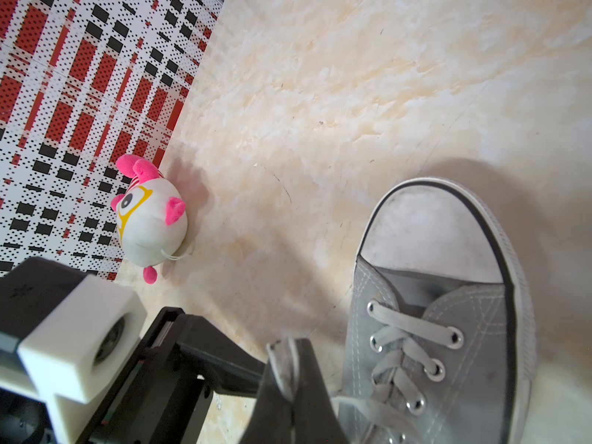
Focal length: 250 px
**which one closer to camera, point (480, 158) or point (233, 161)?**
Point (480, 158)

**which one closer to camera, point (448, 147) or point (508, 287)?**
Point (508, 287)

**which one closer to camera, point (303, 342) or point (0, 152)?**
Point (303, 342)

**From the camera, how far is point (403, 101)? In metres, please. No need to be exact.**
0.21 m

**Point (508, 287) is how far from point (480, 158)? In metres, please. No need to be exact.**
0.08 m

